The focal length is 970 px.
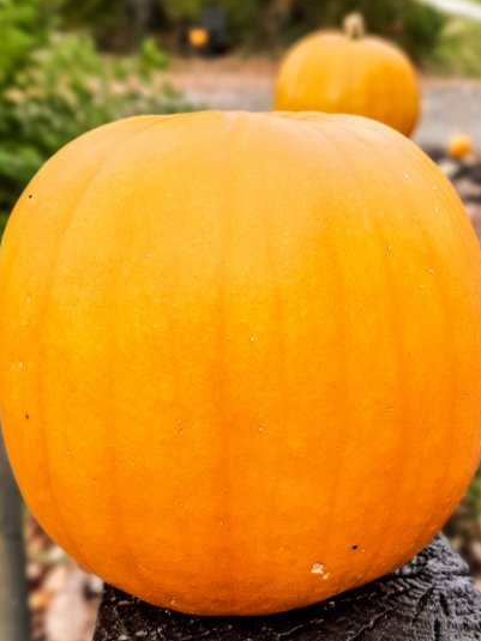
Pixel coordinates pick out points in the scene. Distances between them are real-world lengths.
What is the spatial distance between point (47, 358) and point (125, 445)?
0.14m

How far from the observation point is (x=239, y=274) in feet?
3.42

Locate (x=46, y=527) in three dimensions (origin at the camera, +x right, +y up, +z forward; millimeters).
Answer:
(-250, -268, 1247)

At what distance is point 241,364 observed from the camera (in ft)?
3.45

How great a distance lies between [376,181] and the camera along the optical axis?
112 centimetres

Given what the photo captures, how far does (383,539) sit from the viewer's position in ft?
3.79

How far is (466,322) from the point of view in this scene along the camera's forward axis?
114 cm

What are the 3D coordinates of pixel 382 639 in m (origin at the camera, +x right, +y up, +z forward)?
(0.17, -0.38, 1.14)

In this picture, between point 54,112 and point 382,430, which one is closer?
point 382,430

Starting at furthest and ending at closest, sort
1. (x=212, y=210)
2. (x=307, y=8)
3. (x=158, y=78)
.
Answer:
1. (x=307, y=8)
2. (x=158, y=78)
3. (x=212, y=210)

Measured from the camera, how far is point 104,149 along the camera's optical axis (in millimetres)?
1159

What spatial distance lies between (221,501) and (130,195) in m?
0.36

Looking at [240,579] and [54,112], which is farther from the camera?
[54,112]

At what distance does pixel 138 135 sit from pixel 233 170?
0.15 m

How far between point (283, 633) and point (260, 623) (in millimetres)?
41

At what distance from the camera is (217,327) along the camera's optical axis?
1.05 meters

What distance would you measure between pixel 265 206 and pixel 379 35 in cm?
1682

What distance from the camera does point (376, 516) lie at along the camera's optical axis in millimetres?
1128

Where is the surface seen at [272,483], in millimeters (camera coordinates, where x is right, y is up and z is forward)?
(36, -182, 1075)

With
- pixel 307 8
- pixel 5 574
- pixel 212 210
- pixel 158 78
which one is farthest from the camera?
pixel 307 8

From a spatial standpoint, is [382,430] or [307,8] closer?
[382,430]

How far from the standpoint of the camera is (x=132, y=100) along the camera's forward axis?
376cm

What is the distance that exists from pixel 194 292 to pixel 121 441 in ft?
0.63
